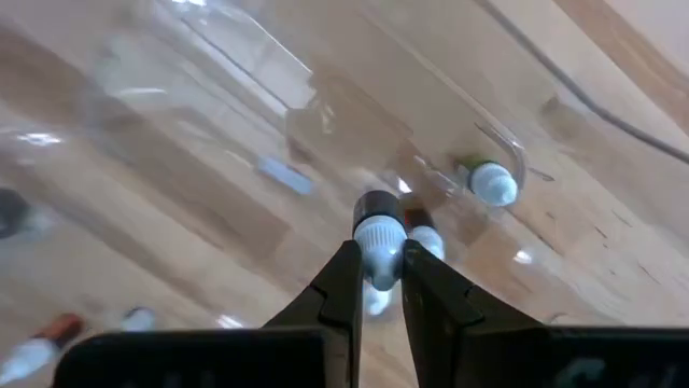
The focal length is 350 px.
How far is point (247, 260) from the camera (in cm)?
22.1
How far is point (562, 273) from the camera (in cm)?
21.5
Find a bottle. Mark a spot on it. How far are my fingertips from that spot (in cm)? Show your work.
Where the fingertips would meet: at (384, 253), depth ≈ 10.9 cm
Bottle: at (34, 354), depth ≈ 20.9 cm
Ahead = object depth - fingertip depth = 20.9 - 10.9 = 10.0 cm
Right of the fingertips ≈ -20.1 cm
Down from the fingertips ≈ 7.8 cm
Total distance = sqrt(ahead^2 + right^2 + down^2) = sqrt(10.0^2 + (-20.1)^2 + 7.8^2) = 23.8 cm
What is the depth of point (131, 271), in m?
0.23
